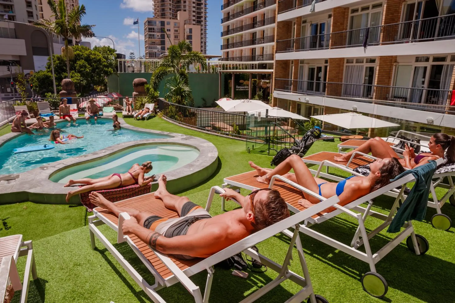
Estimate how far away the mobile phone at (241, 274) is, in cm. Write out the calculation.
Edges: (232, 271), (248, 276)
Actual span across the view ≈ 20.5 cm
Span in pixels = √((248 − 232)² + (276 − 271)²) = 17 px
Focal length ≈ 290 px
Distance = focal length × actual span / span in pixels = 290 × 20.5 / 17 = 349.7 cm
